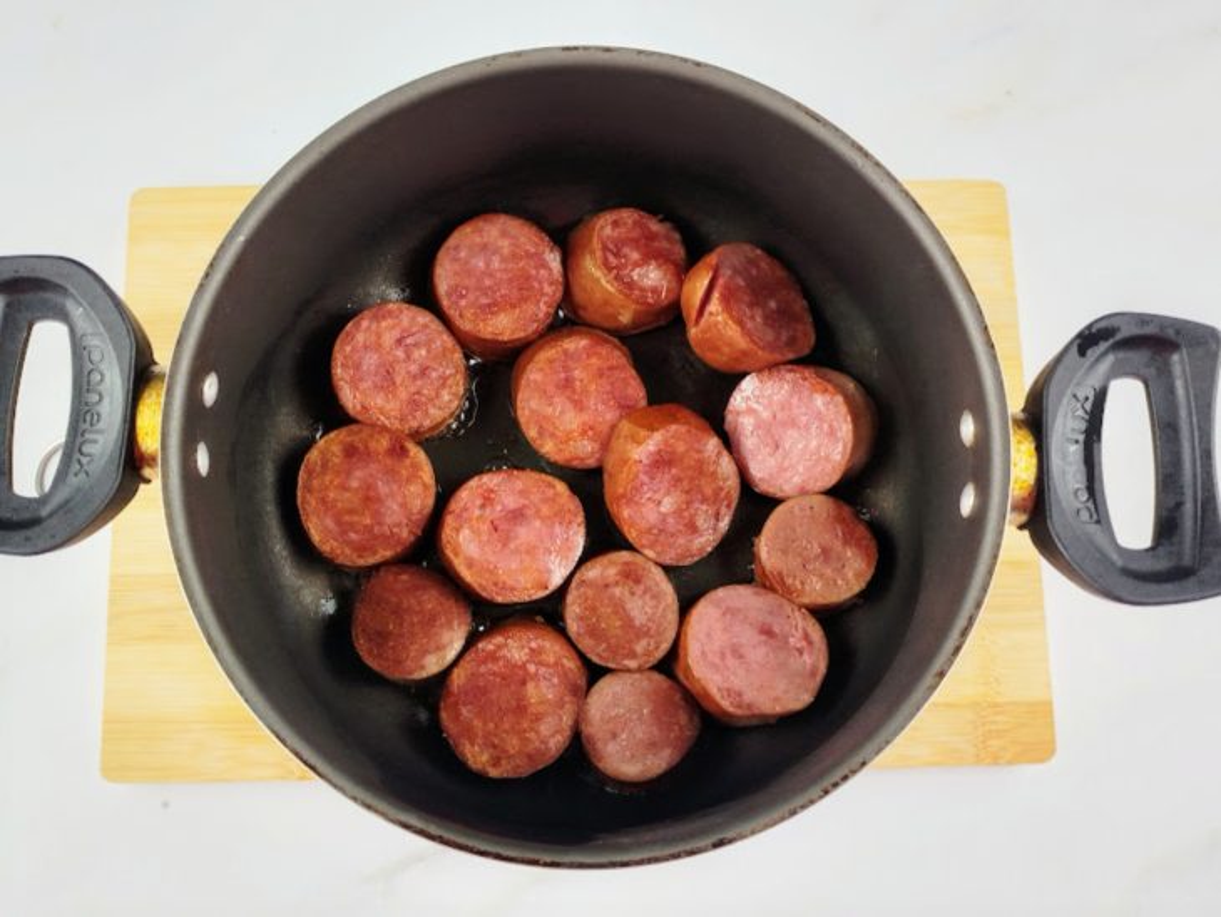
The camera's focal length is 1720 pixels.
The camera sees the wooden cutting board at pixel <229, 743> at a depth of 53.2 cm.
Of the two objects, the black pot handle at pixel <1176, 457> and the wooden cutting board at pixel <229, 743>, the larger is the wooden cutting board.
From the viewpoint of this photo, the black pot handle at pixel <1176, 457> is 46.5 cm away.
